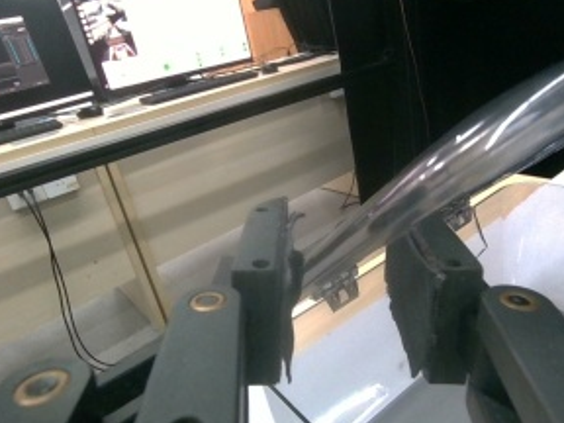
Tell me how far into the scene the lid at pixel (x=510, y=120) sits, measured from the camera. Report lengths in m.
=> 0.080
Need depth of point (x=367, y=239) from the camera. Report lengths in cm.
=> 10.0
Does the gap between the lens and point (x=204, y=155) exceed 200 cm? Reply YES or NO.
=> NO
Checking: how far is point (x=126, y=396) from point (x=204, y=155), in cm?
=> 140.1
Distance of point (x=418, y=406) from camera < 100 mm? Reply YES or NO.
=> NO
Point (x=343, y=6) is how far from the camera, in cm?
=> 120.0
